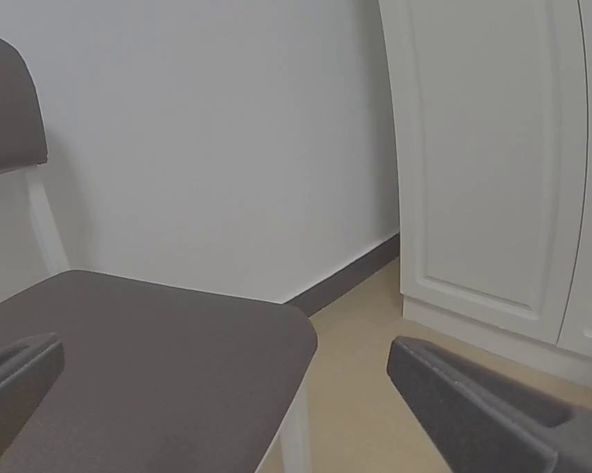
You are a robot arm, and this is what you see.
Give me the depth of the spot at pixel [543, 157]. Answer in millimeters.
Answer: The depth is 585 millimeters.
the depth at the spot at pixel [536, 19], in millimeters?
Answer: I'd estimate 491 millimeters.
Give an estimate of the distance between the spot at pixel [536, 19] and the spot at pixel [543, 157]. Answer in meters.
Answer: Close to 0.238 meters.
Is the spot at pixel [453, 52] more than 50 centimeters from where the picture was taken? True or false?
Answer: true
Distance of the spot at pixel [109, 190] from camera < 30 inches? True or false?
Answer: true
